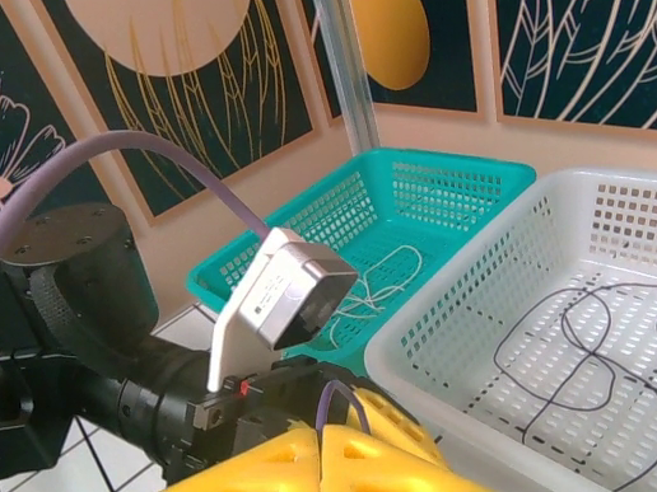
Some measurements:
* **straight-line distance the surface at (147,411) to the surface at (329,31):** 73.0 centimeters
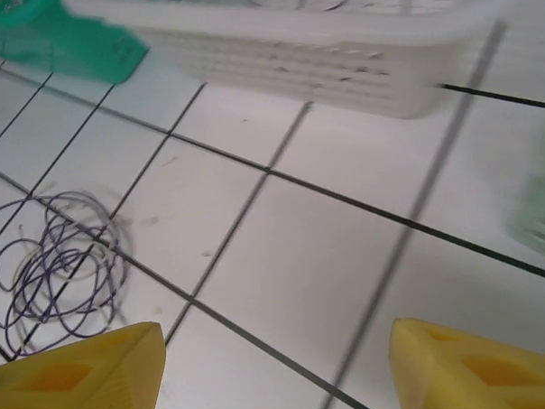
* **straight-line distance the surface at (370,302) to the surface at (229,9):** 16.4 centimeters
